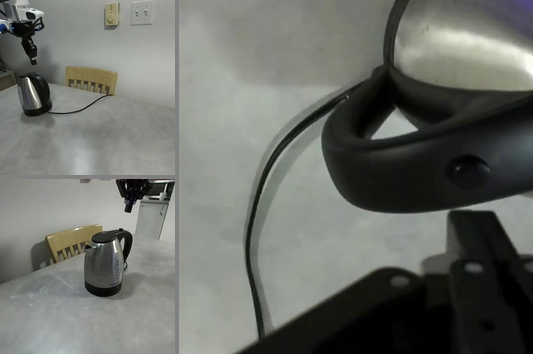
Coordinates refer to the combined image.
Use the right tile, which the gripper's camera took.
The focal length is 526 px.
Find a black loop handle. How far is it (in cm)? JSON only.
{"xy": [395, 170], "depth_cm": 22.3}
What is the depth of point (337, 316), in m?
0.107
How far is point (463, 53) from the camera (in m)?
0.277
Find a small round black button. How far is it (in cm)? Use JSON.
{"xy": [468, 170], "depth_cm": 22.0}
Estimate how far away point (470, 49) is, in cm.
27.3
